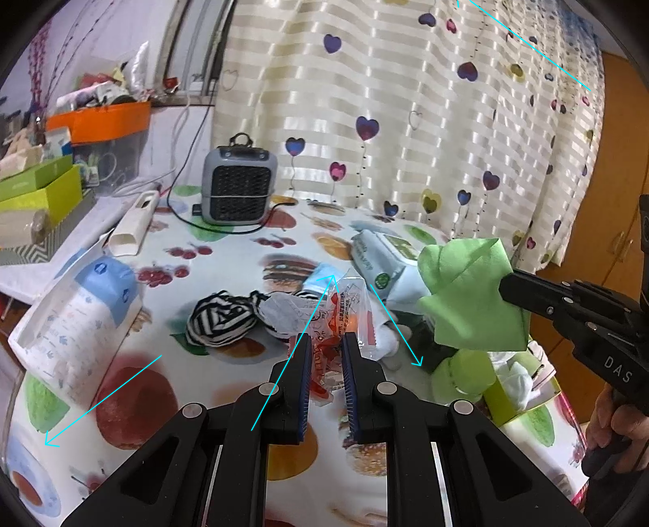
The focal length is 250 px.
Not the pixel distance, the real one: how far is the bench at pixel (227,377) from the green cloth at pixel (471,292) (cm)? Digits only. 20.9
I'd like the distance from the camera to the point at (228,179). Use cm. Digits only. 33.9
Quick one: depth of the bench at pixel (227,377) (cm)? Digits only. 19.8
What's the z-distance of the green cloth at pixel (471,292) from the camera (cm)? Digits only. 15.4
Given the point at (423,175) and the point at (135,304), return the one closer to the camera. point at (135,304)
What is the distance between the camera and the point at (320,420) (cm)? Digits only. 18.9
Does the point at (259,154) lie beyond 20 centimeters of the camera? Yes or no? yes
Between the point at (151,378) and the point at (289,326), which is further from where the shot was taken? point at (151,378)
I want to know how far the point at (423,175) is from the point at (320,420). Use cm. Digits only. 67.5
